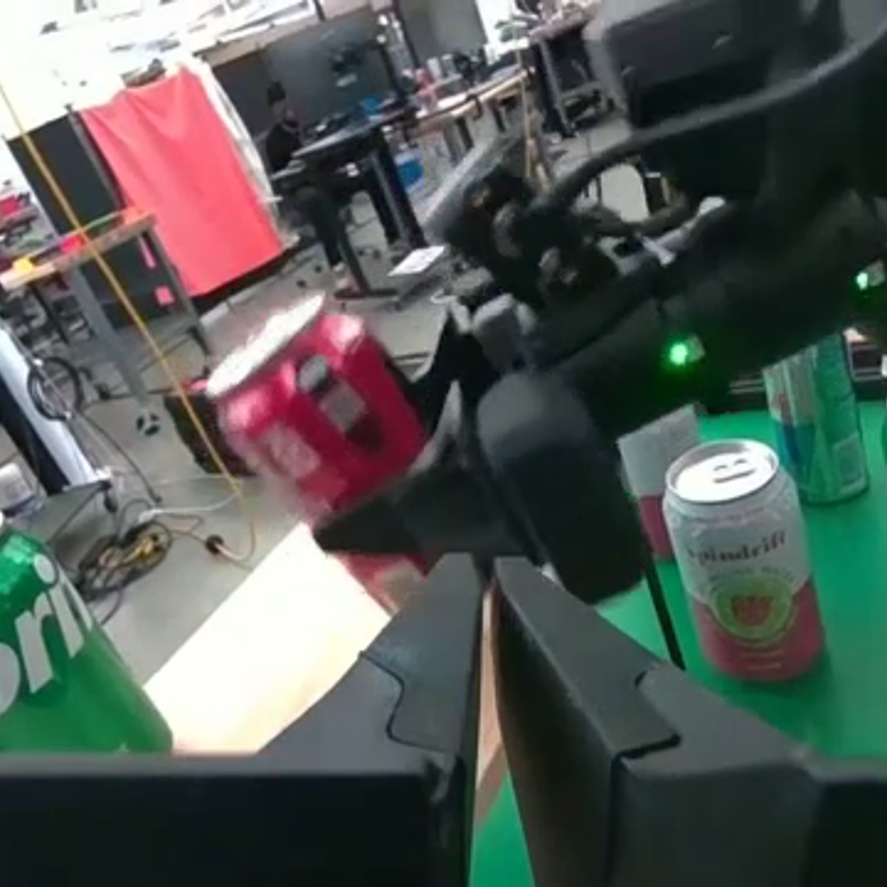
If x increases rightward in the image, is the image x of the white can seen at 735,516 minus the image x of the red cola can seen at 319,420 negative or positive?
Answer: positive
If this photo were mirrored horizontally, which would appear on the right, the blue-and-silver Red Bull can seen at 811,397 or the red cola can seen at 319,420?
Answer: the red cola can
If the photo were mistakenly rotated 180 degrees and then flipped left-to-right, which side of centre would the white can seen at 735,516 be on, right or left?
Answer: right
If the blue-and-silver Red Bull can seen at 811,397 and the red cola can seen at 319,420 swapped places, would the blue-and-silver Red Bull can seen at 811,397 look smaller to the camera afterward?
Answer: no
